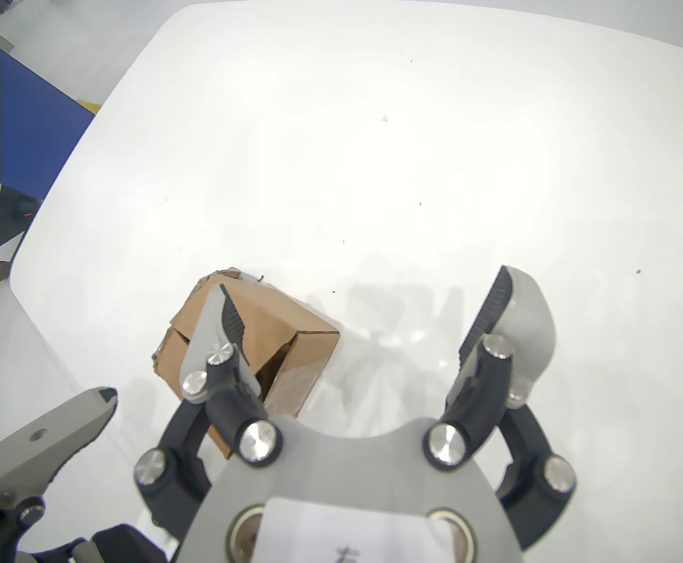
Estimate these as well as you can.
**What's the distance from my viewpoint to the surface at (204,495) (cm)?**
Estimated at 6.2 centimetres.

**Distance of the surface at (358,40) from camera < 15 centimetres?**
no

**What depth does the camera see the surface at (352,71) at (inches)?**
It's about 11.6 inches away.

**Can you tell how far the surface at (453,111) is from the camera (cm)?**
It's 24.9 centimetres away.

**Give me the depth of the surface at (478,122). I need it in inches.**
It's 9.5 inches away.

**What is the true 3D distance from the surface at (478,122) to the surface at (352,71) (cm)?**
Roughly 15.9 centimetres.

